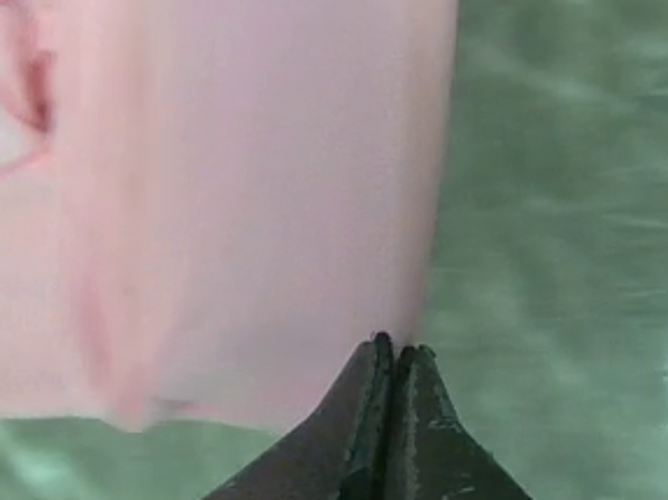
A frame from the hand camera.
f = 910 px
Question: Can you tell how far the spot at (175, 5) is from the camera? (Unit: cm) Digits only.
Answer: 29.3

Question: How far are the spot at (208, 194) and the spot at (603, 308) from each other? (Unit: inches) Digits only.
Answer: 5.1

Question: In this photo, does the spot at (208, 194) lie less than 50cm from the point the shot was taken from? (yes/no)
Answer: yes

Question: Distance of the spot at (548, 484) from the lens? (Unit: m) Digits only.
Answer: 0.274

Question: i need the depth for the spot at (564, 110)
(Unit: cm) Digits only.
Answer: 27.8

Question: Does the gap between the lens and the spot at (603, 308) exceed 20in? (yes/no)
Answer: no

